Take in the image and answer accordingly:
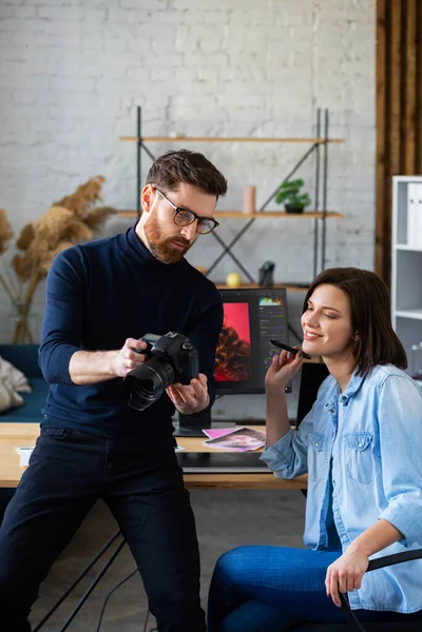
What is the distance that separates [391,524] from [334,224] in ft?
13.6

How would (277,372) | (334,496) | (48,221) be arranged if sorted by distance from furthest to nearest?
(48,221)
(277,372)
(334,496)

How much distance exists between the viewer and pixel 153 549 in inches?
81.5

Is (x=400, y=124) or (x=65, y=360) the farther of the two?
(x=400, y=124)

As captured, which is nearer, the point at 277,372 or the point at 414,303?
the point at 277,372

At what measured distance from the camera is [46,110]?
222 inches

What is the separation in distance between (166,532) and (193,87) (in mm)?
4045

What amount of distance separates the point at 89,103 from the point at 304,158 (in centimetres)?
138

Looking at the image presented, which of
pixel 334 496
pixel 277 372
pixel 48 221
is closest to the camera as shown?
pixel 334 496

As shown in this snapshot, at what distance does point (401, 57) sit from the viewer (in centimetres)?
573

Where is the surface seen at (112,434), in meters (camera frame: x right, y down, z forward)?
(-0.24, 0.29, 2.20)

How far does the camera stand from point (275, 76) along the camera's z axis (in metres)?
5.68

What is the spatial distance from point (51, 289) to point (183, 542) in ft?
2.32

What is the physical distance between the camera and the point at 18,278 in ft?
17.6

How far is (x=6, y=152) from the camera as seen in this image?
5648 millimetres

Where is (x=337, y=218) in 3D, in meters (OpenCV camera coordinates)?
(0.81, -0.62, 5.82)

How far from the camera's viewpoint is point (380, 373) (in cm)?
205

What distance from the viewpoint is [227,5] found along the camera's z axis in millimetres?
5613

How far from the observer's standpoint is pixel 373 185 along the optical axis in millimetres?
5824

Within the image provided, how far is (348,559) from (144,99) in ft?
14.2

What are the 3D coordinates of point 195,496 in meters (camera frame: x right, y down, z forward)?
(-0.08, 0.91, 4.60)

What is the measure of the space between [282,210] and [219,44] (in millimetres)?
1092

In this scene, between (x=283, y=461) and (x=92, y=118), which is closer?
(x=283, y=461)
